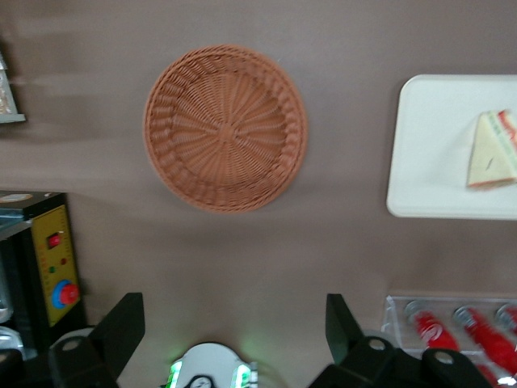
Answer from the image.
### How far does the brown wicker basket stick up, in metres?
about 0.059m

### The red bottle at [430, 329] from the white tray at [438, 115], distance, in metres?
about 0.406m

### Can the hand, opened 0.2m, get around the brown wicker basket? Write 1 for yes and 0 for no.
0

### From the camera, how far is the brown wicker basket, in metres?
about 0.599m

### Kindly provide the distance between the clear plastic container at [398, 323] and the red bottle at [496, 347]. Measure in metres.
about 0.170m

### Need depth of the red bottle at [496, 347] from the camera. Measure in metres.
about 0.585m

